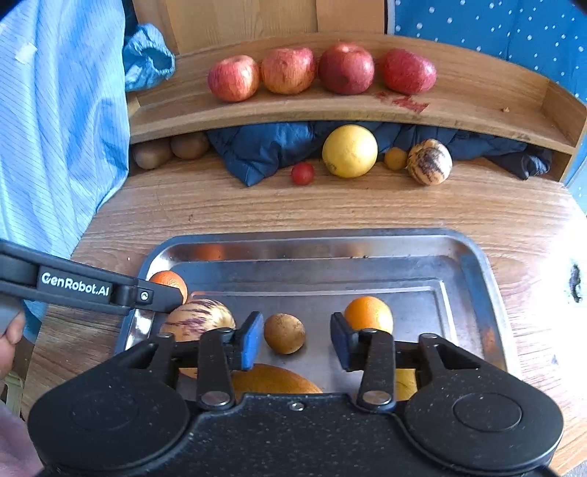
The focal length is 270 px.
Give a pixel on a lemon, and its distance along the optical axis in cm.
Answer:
(349,151), 24.8 cm

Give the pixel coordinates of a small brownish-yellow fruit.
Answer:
(284, 333)

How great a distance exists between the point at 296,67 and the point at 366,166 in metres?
0.13

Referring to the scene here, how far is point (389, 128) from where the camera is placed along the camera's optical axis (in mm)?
277

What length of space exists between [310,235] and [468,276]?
0.454ft

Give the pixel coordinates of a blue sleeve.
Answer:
(55, 128)

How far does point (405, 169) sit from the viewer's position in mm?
287

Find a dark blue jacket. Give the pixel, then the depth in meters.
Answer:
(257, 150), 0.283 meters

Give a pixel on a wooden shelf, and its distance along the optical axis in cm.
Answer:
(330, 110), 25.6 cm

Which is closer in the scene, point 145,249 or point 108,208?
point 145,249

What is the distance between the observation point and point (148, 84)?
27.4 centimetres

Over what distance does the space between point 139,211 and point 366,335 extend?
0.30m

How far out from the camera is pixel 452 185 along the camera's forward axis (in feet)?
0.88

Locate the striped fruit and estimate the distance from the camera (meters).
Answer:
(198, 321), 0.152 meters

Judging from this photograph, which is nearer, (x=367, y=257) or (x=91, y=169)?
(x=367, y=257)

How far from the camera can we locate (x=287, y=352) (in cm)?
17.1

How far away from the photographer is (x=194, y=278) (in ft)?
0.73

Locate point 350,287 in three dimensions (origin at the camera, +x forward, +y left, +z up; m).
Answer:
(0.205, -0.040, -0.026)

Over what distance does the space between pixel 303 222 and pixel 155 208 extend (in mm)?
176

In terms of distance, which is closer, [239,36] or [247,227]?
[247,227]

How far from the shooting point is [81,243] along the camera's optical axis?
267 millimetres

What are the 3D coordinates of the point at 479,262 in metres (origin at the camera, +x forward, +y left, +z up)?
(0.191, -0.150, -0.007)

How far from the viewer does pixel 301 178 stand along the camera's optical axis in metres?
0.27
